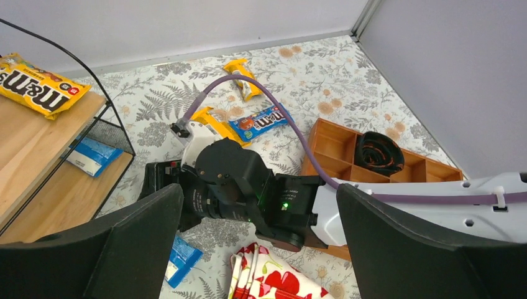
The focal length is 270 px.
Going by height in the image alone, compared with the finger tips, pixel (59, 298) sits lower.
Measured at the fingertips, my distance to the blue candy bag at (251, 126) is 42.3 centimetres.
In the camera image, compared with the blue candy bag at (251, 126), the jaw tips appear lower.
